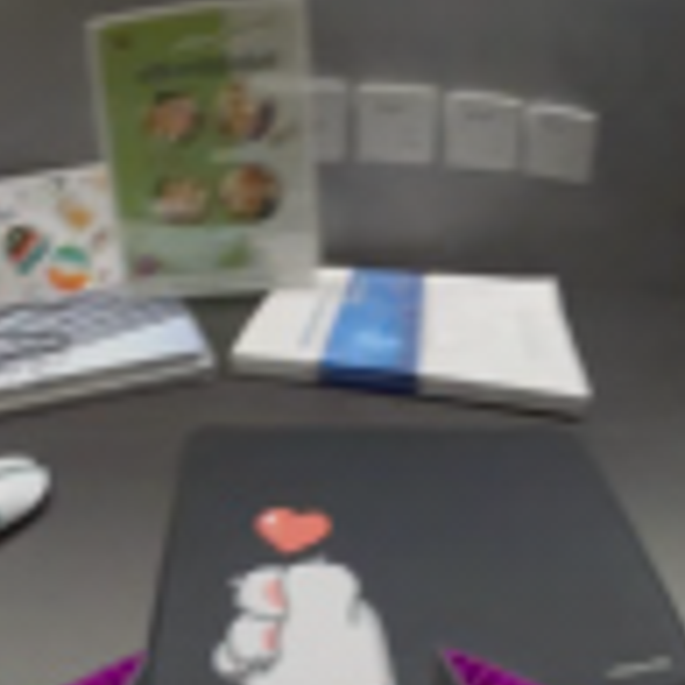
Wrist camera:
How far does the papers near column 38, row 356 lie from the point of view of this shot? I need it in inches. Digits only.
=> 19.8
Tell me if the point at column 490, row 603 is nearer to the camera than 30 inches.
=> yes
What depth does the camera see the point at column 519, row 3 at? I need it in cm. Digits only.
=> 61.3
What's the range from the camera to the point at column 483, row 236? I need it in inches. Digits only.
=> 28.6
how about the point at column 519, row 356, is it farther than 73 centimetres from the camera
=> no
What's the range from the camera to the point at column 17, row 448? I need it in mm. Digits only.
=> 401
